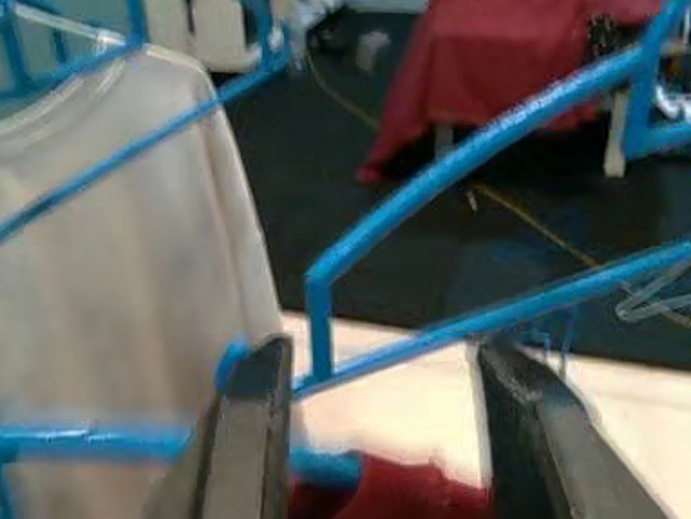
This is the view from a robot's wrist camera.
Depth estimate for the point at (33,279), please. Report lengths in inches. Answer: 15.9 in.
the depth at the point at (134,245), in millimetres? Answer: 442 mm.
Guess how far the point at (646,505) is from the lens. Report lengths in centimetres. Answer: 7.4 cm.
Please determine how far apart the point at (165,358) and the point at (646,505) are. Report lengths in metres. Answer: 0.432 m.
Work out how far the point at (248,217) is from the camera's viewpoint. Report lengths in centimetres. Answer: 49.0 cm.
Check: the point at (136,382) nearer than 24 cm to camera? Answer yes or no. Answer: No.
